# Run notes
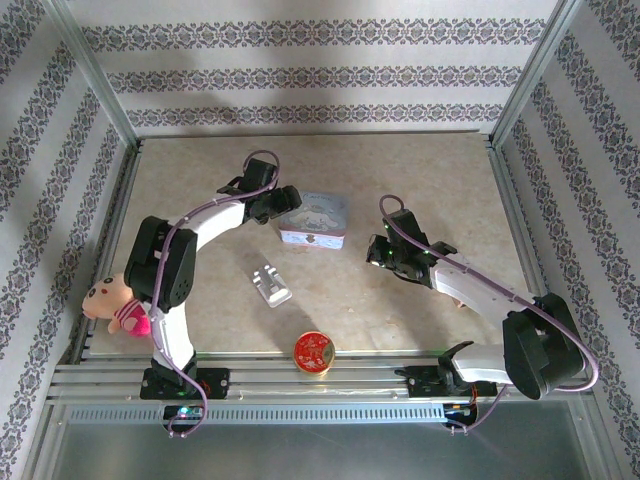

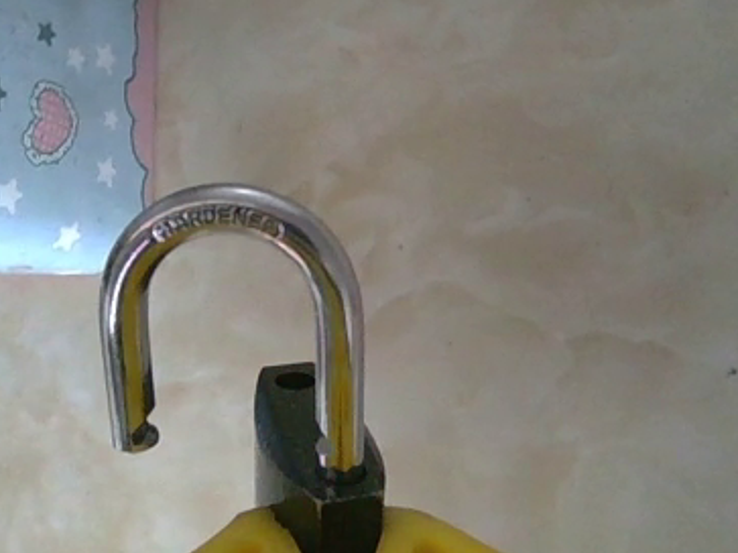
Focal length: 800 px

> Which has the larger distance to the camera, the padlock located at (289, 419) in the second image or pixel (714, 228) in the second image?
pixel (714, 228) in the second image
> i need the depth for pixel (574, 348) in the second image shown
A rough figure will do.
approximately 0.16 m
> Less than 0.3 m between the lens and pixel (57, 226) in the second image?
yes
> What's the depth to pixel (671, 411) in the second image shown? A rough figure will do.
approximately 0.15 m
